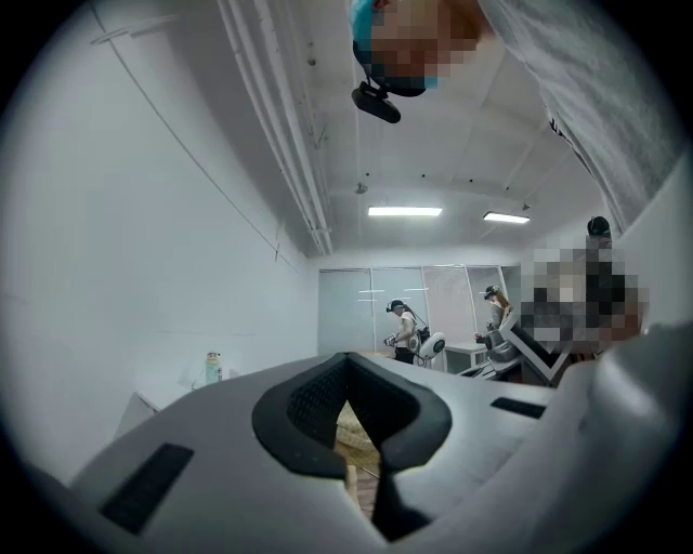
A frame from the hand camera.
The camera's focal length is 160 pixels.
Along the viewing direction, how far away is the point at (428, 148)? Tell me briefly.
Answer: In this image, the depth of the point at (428, 148) is roughly 2.091 metres.
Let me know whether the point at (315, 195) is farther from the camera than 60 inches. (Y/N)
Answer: Y
